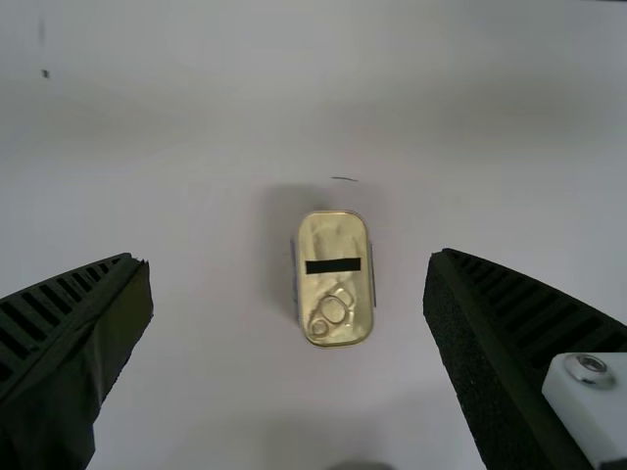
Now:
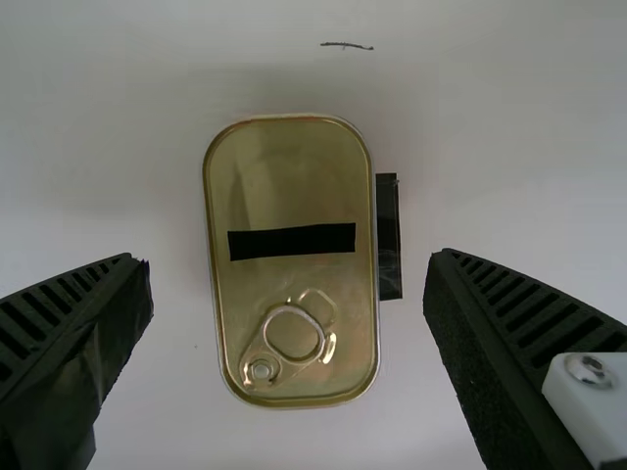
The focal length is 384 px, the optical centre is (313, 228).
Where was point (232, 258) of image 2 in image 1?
[310, 270]
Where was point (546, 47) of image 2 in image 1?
[435, 182]
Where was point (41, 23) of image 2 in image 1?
[197, 162]
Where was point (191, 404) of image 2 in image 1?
[260, 373]
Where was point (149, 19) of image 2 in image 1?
[251, 162]
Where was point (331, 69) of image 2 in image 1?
[338, 188]
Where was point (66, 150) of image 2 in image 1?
[201, 224]
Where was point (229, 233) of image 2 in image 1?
[308, 259]
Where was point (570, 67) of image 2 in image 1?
[446, 191]
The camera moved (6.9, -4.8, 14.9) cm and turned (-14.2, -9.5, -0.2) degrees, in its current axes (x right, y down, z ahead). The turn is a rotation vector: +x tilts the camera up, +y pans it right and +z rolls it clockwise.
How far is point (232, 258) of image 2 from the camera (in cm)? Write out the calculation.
In image 1: (310, 270)
Lens distortion: small
Without the rotation = (310, 270) rotated by (14.2, 9.5, 0.2) degrees = (375, 174)
Shift in x = 375 - 232 = 143 px
Pixels from centre = 375 - 313 = 62 px
Depth = (focal length * move right - pixels from centre * move ahead) / shift = (384 * 6.9 - 62 * 14.9) / 143 = (2649.6 - 923.8) / 143 = 1725.8 / 143 = 12.1 cm
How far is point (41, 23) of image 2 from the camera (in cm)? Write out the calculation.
In image 1: (197, 162)
Lens distortion: small
Without the rotation = (197, 162) rotated by (14.2, 9.5, 0.2) degrees = (258, 61)
Shift in x = 258 - 41 = 217 px
Pixels from centre = 258 - 313 = -55 px
Depth = (focal length * move right - pixels from centre * move ahead) / shift = (384 * 6.9 - (-55) * 14.9) / 217 = (2649.6 - (-819.5)) / 217 = 3469.1 / 217 = 16.0 cm
